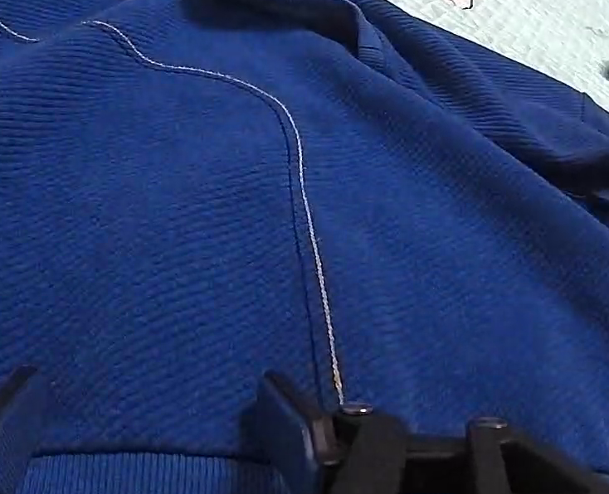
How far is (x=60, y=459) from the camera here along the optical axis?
0.128 meters

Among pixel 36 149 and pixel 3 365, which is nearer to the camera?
pixel 3 365

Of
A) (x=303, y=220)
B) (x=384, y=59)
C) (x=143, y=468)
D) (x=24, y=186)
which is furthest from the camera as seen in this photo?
(x=384, y=59)

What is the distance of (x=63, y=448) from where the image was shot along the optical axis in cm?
12.9

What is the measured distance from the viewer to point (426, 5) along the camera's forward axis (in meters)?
0.493

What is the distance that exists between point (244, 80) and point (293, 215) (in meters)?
0.075

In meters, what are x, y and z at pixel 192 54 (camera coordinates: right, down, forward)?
(-0.046, -0.082, 0.252)

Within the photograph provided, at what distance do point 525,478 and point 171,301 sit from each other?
106 millimetres

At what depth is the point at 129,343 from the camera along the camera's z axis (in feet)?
0.497

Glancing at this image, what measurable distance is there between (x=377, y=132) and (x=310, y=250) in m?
0.081

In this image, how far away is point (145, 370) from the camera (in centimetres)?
14.9

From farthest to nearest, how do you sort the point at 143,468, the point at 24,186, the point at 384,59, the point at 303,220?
1. the point at 384,59
2. the point at 303,220
3. the point at 24,186
4. the point at 143,468

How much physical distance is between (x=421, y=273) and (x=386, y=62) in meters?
0.134

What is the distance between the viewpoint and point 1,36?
224 mm

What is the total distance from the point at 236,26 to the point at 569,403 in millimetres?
213

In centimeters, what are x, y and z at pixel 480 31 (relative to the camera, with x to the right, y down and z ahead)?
(15.9, -18.0, 49.6)

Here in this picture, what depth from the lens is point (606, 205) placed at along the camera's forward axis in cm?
29.6

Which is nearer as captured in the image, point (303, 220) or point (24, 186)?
point (24, 186)

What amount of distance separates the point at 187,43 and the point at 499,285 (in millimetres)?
162

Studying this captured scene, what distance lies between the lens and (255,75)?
255 mm

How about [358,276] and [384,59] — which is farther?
[384,59]

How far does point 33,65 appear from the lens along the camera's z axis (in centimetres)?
20.2

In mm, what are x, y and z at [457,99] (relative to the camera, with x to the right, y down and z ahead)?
(80, -73, 303)
